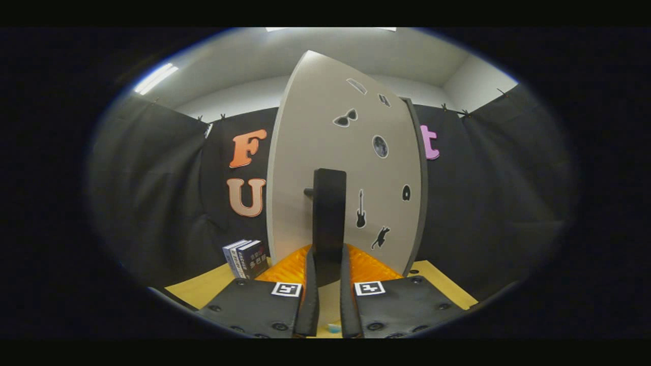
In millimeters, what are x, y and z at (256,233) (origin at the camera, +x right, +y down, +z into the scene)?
(-453, 311, 927)

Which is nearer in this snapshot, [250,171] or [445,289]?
[445,289]

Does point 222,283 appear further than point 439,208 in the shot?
No

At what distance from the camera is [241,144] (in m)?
1.025

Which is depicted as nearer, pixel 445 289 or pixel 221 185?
pixel 445 289

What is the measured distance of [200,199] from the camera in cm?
96.6

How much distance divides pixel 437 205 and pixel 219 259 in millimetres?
1509

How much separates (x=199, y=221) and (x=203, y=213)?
0.271 feet

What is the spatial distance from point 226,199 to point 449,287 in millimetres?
1421

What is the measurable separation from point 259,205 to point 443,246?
3.817ft

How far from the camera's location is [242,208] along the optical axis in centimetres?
95.8

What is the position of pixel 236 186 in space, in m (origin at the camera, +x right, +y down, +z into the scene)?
(-0.617, -0.022, 0.982)

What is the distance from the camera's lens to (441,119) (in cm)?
87.7

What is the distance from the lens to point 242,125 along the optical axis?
1066mm

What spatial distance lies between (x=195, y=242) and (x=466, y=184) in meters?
1.908

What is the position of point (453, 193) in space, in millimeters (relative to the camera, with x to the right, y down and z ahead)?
(760, 26, 817)

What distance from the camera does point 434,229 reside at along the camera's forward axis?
820 mm

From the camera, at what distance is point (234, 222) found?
962 millimetres

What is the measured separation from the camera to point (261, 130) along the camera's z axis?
101.6cm

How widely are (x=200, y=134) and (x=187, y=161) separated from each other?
1.067 ft

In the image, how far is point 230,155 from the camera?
1.029m
